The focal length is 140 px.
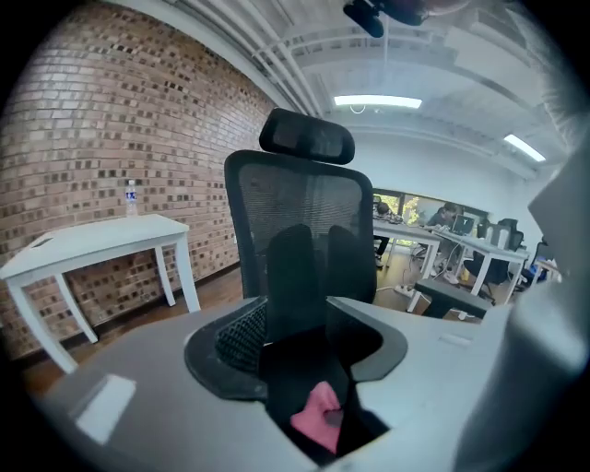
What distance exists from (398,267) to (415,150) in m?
2.570

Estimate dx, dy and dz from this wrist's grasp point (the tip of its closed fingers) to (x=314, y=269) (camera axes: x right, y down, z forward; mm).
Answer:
(43, 52, 276)

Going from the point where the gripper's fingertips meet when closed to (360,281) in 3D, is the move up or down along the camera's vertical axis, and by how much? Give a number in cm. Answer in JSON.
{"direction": "down", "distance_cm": 11.1}

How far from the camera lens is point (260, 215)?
0.356 m

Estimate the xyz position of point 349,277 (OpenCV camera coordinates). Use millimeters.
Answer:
(170, 143, 418)

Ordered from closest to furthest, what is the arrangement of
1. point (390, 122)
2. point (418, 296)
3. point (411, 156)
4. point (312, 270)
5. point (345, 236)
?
point (312, 270)
point (345, 236)
point (418, 296)
point (390, 122)
point (411, 156)

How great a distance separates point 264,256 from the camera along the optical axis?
33.9 cm

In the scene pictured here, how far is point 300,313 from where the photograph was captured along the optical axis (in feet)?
1.199

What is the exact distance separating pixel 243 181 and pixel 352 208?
0.362 m

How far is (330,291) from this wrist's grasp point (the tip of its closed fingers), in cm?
32.9

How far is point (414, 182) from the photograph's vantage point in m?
2.459

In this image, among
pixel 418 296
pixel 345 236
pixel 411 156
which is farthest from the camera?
pixel 411 156

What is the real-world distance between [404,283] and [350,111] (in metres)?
3.055

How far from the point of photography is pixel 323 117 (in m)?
2.234

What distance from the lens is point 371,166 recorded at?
2.743 meters

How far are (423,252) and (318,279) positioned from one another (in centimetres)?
314.3

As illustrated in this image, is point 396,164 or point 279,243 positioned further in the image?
point 396,164

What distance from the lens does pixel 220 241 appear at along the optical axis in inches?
54.11

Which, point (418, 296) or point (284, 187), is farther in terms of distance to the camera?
point (418, 296)

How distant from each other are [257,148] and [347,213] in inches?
66.35

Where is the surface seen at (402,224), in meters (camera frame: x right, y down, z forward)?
(1.168, -0.089, 1.324)

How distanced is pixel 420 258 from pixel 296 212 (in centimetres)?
324.1

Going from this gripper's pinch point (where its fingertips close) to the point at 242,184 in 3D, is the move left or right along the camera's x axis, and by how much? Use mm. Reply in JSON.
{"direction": "left", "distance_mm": 152}

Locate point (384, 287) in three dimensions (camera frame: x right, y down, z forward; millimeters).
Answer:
(1074, 669, 1469)

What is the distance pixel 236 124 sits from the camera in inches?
47.73

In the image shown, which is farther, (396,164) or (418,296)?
(396,164)

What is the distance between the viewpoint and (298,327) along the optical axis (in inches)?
14.39
